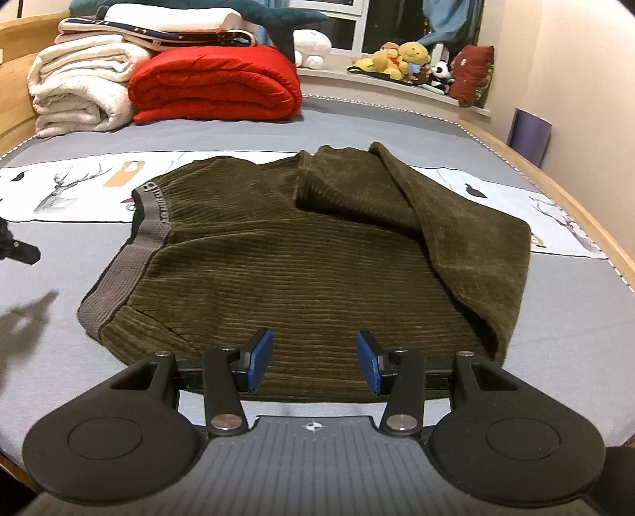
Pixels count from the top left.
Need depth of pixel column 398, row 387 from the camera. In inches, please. 3 in
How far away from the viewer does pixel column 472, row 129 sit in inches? 47 in
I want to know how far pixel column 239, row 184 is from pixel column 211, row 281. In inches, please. 7 in
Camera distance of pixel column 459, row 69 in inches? 47 in
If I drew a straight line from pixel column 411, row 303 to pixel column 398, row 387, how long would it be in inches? 10 in
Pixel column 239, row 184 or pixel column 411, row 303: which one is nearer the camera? pixel column 411, row 303
